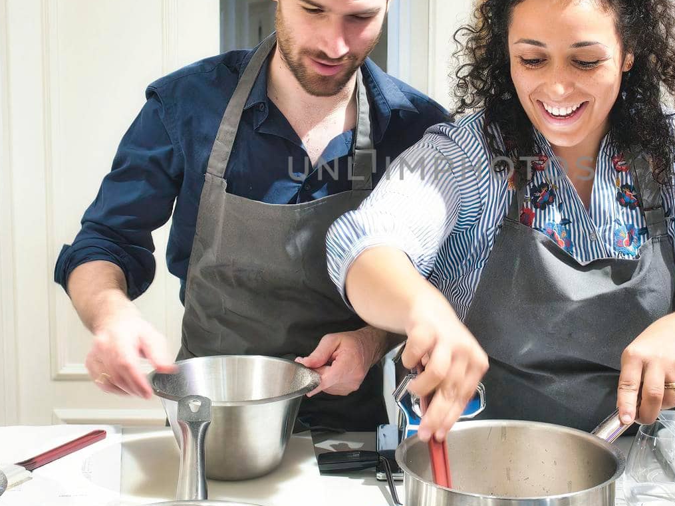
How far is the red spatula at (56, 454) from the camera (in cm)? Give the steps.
Opposite edges: (5, 476), (106, 435)
Real size ≈ 14.3 cm
Apparent size = √((106 − 5)² + (476 − 435)²) = 109 px
Focal length ≈ 1020 px
Distance = focal length × real size / apparent size = 1020 × 14.3 / 109 = 133.8 cm
